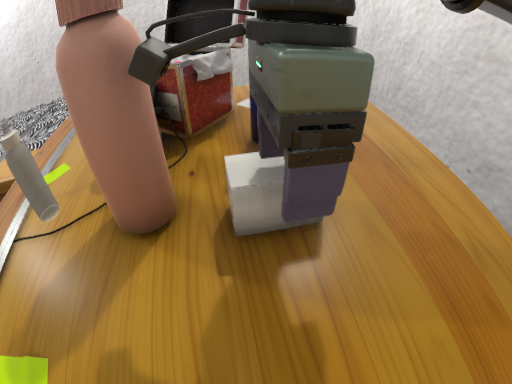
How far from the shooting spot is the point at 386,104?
1497 millimetres

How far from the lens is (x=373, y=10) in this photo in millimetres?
1330

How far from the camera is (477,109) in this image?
815mm

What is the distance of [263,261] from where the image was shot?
0.823ft

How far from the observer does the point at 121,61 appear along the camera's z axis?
0.168 m

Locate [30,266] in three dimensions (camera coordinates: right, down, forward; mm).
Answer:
(-281, 93, 231)

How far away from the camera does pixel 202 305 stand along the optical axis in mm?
215

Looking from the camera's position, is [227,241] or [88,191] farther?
[88,191]

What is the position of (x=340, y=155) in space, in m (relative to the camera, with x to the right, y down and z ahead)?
(0.049, -0.021, 0.146)

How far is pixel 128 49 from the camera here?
170 mm

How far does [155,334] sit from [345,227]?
0.223 m

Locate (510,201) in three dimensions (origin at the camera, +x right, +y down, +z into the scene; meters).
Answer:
(1.039, 0.039, 0.707)

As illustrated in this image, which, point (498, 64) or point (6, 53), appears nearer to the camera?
point (498, 64)

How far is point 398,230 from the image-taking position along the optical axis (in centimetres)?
27.3

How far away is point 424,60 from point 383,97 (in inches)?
18.03

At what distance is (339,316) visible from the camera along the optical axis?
0.663 feet

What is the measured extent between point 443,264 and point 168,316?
0.288 m

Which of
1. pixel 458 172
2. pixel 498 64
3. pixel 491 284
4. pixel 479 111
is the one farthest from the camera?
pixel 458 172

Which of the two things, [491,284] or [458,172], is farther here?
[458,172]

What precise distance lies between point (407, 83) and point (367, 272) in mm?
1453

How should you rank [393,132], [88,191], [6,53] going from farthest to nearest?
[6,53]
[393,132]
[88,191]

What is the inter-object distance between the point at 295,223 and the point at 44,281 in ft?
0.984

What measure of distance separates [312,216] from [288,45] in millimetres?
114
